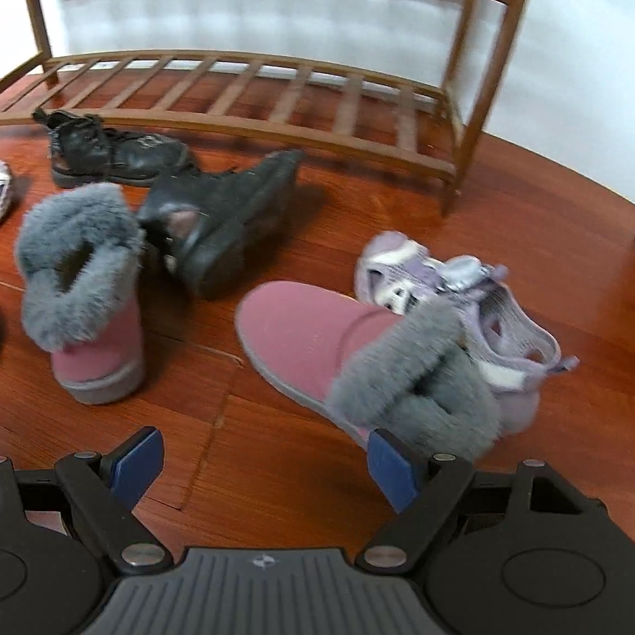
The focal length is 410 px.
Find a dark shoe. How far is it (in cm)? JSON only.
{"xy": [202, 220], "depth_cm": 29.9}
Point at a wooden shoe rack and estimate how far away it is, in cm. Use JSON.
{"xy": [411, 98], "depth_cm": 45.7}
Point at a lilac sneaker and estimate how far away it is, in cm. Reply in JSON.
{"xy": [390, 260], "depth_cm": 31.6}
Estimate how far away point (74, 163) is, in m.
0.377
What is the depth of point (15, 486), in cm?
7.0
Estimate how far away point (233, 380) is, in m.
0.303
